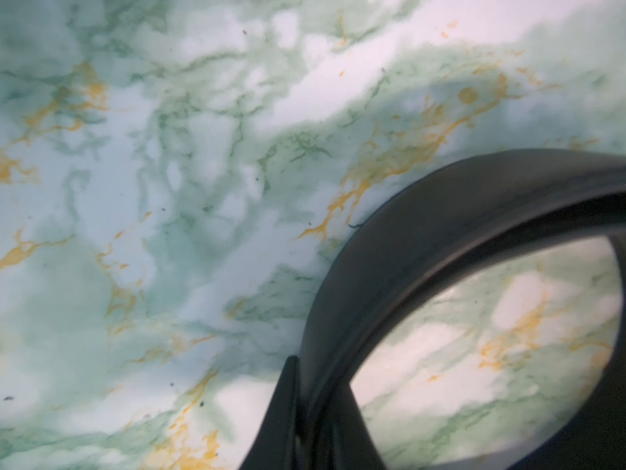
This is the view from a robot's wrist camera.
Sideways and up-down adjustment to point the claw at the black belt? Answer in a sentence.
=> Lining the jaws up with the black belt requires a translation of 12.9 cm to the right and 3.3 cm down.
